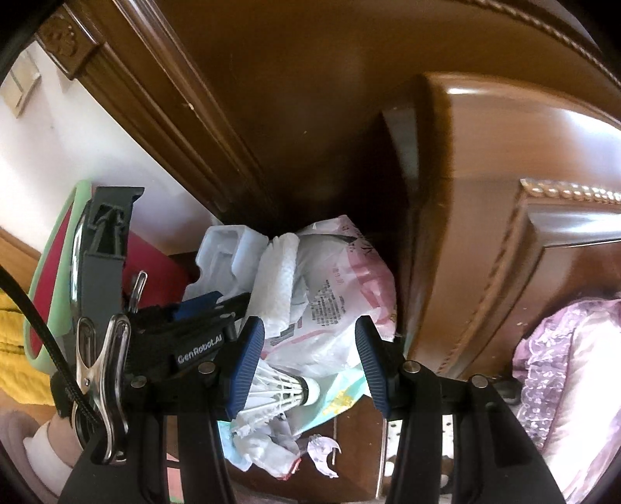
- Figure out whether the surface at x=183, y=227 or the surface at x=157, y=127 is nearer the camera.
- The surface at x=157, y=127
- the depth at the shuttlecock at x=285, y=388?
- 17 cm
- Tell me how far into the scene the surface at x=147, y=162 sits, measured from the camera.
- 20 cm
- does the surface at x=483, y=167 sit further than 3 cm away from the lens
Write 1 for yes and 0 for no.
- 1
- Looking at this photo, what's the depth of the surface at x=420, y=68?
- 10 cm
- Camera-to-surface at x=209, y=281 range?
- 21 cm
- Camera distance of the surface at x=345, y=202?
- 23 cm
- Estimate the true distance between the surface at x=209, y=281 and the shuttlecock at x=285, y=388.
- 12 cm
